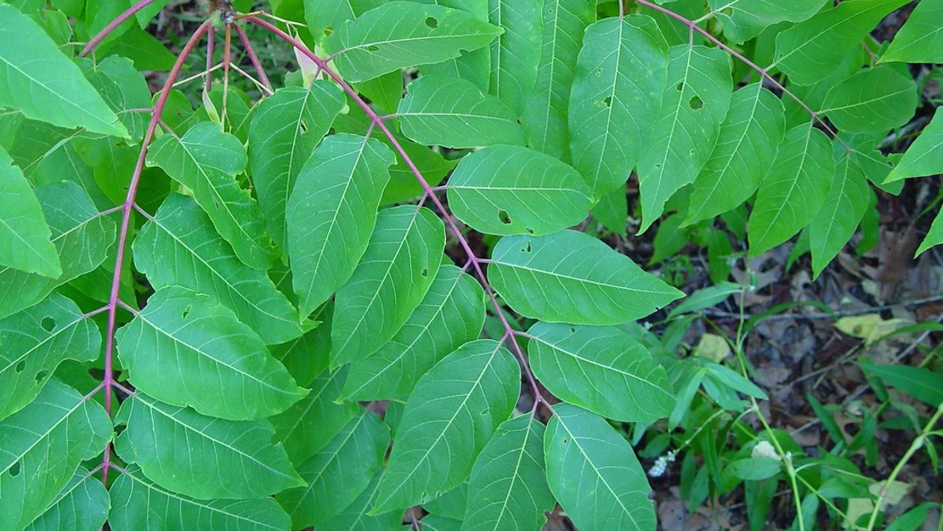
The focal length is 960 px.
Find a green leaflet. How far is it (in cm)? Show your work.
Position in the image: (204, 453)
Edges: (115, 425), (302, 482)
Size in pixels = sqrt((302 - 115)^2 + (482 - 425)^2) = 195 px
Real size ≈ 9.5 cm
Distance = focal length * real size / size in pixels = 960 * 9.5 / 195 = 46.8 cm
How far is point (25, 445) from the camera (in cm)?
44.5
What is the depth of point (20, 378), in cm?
44.6
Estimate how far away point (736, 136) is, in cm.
51.1
